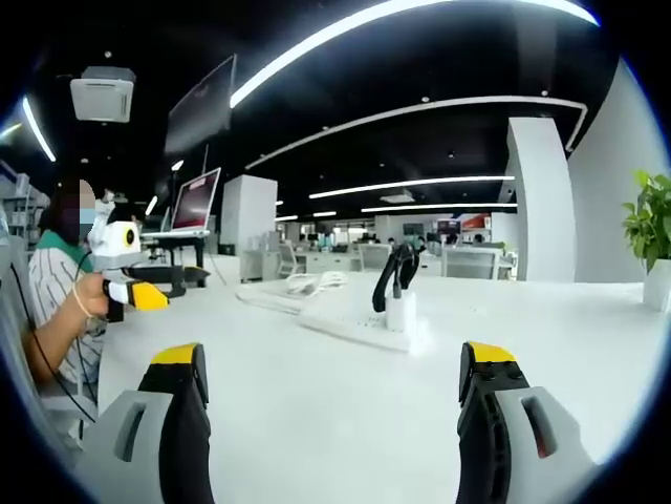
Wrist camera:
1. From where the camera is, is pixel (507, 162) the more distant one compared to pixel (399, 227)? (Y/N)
N
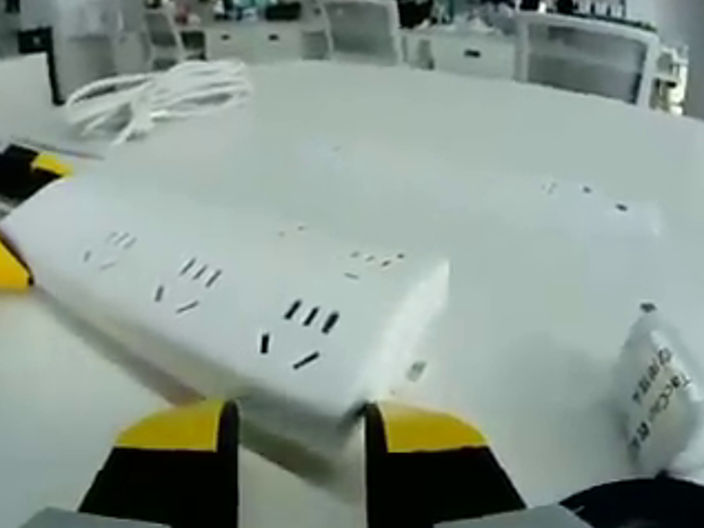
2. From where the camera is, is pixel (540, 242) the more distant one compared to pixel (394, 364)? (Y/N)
Y
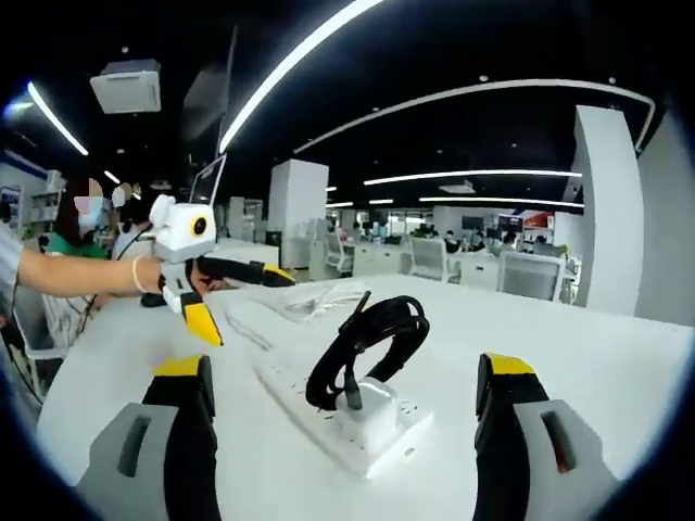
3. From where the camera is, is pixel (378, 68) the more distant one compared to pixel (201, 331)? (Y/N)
Y
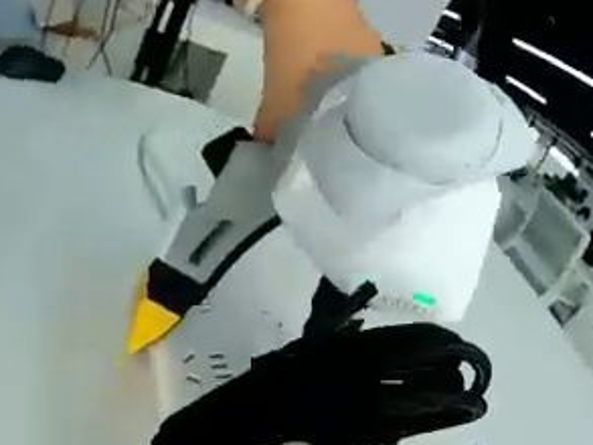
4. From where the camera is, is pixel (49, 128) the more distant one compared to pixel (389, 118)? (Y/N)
Y
